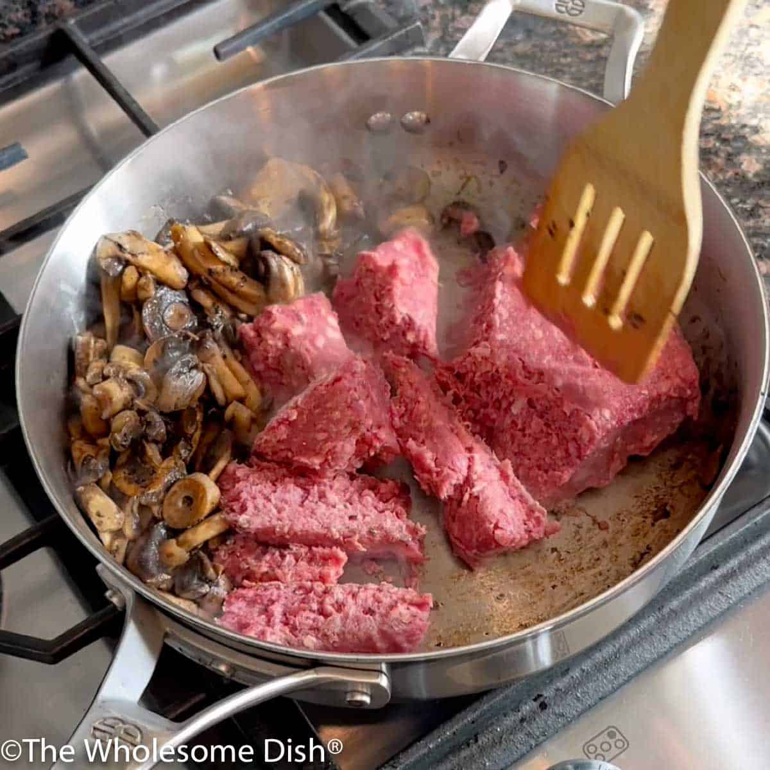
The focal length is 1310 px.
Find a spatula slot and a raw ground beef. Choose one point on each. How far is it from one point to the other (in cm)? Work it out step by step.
Spatula slot: at (575, 235), depth ≈ 49.2 cm
Raw ground beef: at (558, 393), depth ≈ 52.0 cm
Gap across the image ≈ 6.0 cm
Depth gap = 52.0 − 49.2 = 2.8 cm
Total distance = √(gap across the image² + depth gap²) = √(6.0² + 2.8²) = 6.6 cm
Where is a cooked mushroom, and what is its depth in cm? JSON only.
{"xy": [218, 272], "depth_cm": 54.9}
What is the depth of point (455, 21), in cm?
61.9
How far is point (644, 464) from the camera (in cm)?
52.9
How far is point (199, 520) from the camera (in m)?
0.498
